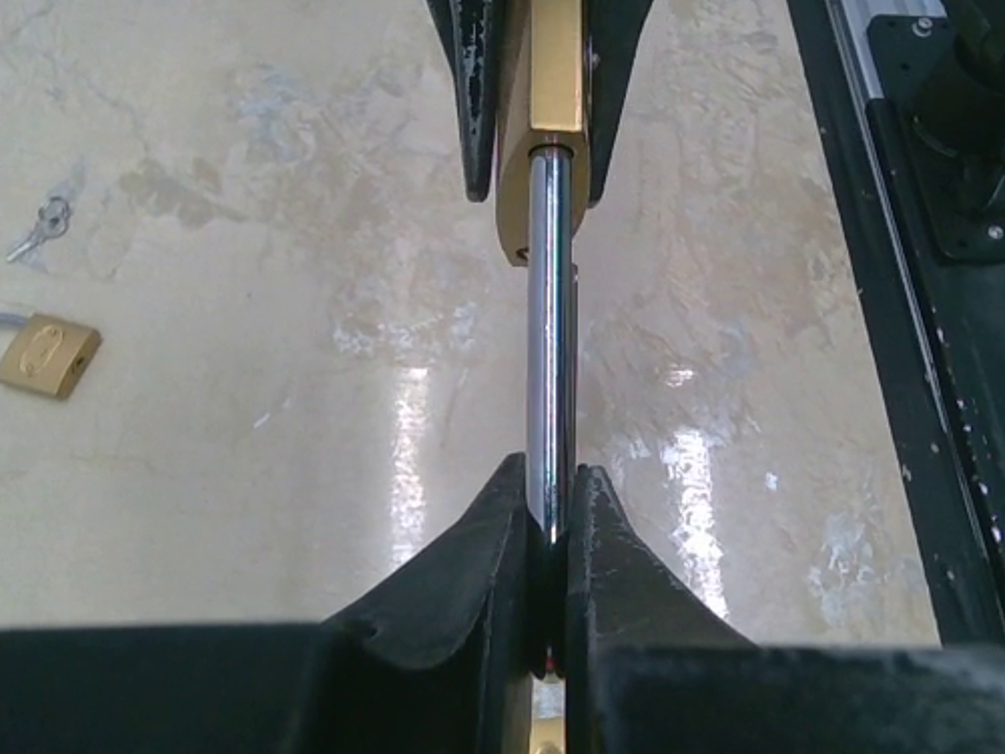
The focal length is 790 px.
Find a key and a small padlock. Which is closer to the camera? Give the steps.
Key: pixel (55, 215), depth ≈ 41.3 cm
Small padlock: pixel (51, 351), depth ≈ 37.0 cm
Compare the depths: 37.0 < 41.3
Closer: small padlock
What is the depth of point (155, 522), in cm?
35.3
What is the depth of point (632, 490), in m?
0.387
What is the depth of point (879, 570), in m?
0.384
